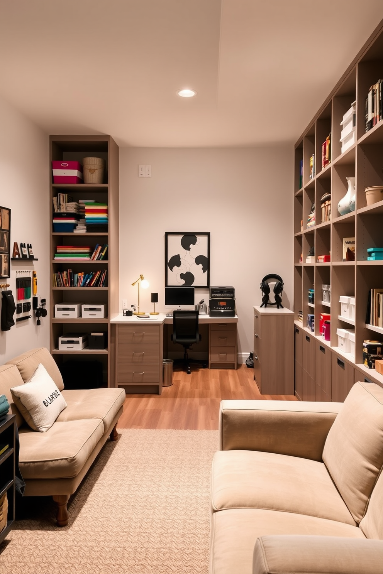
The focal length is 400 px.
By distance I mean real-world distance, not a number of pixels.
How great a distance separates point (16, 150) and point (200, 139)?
82.5 inches

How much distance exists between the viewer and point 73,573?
1.79 m

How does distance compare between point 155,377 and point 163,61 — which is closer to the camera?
point 163,61

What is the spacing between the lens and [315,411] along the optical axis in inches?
82.4

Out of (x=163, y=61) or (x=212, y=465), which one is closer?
(x=212, y=465)

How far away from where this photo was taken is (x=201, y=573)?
179cm

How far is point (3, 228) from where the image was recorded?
331 centimetres

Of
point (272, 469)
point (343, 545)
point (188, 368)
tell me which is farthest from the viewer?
point (188, 368)

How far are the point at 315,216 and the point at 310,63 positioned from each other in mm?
1365

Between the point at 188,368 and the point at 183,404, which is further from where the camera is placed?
the point at 188,368

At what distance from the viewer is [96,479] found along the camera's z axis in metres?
2.62

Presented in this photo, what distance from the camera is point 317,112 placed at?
372cm

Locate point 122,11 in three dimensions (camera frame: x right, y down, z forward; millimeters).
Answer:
(-390, -1567, 2271)

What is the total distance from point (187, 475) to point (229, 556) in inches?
58.2

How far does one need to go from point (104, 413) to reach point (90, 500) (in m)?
0.56

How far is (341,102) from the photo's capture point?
318 centimetres

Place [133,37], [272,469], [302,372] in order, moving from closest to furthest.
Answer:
[272,469]
[133,37]
[302,372]

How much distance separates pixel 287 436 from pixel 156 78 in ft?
8.94

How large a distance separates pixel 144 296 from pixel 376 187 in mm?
3430

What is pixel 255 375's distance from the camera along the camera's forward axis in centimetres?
482

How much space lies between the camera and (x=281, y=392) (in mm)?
4414

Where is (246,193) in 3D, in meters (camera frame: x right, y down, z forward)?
(0.72, -1.23, 5.23)

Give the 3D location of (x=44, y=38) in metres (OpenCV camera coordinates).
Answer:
(-0.94, -1.59, 2.55)
